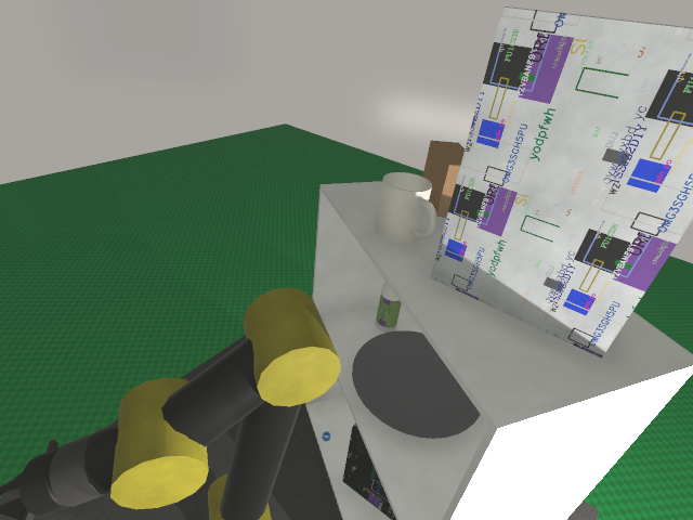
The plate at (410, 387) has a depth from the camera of 29.6 inches.
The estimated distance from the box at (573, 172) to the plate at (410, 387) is 20.0 inches.
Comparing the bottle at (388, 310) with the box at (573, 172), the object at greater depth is the bottle.
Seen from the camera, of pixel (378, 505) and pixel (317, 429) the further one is pixel (317, 429).
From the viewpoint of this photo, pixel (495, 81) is 14.8 inches away.
